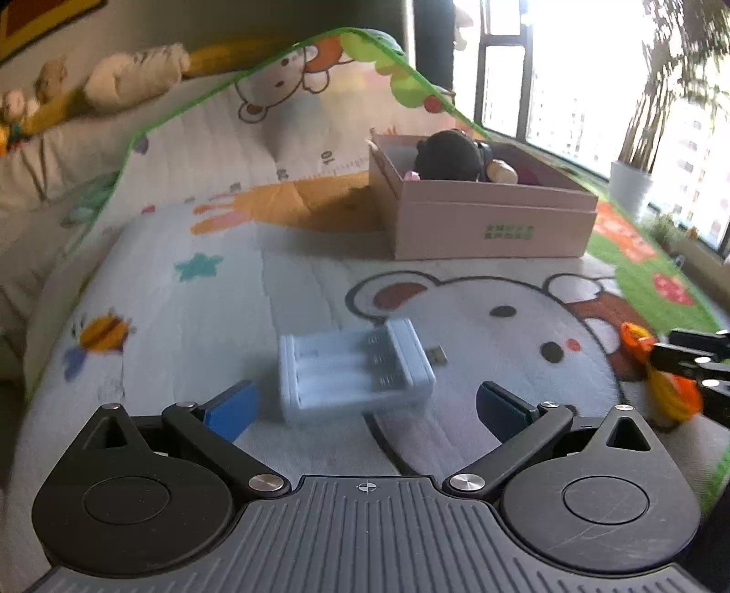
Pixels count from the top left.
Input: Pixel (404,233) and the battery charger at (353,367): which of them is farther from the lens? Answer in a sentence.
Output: Checking pixel (404,233) against the battery charger at (353,367), the farther from the camera turns out to be pixel (404,233).
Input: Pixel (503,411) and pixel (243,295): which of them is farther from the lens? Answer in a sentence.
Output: Checking pixel (503,411) against pixel (243,295), the farther from the camera turns out to be pixel (243,295).
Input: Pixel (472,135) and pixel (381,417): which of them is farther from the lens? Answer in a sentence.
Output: Checking pixel (472,135) against pixel (381,417), the farther from the camera turns out to be pixel (472,135).
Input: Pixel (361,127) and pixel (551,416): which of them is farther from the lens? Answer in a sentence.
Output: Checking pixel (361,127) against pixel (551,416), the farther from the camera turns out to be pixel (361,127).
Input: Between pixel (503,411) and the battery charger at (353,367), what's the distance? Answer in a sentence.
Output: The distance of pixel (503,411) from the battery charger at (353,367) is about 8.8 cm.
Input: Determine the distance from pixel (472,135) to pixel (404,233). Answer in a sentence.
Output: The distance separating pixel (472,135) and pixel (404,233) is roughly 54.6 cm.
